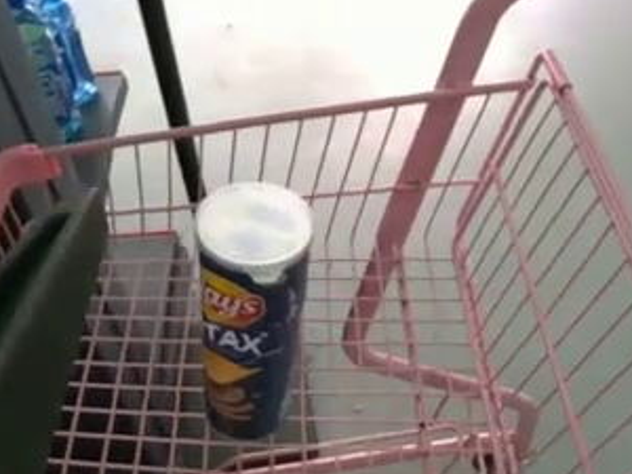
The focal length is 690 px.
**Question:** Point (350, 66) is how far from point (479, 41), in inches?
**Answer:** approx 59.0 inches

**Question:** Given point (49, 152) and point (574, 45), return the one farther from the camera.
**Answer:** Point (574, 45) lies farther out.

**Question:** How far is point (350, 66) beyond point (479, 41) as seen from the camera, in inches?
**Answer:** Looks like 57.5 inches.

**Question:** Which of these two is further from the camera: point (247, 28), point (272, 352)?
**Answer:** Farther: point (247, 28)

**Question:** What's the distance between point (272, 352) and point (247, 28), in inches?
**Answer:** Around 72.7 inches, point to point.

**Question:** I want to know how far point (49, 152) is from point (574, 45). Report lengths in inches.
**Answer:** Roughly 69.4 inches in a straight line.

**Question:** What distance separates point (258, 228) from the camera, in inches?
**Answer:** About 15.7 inches from the camera.

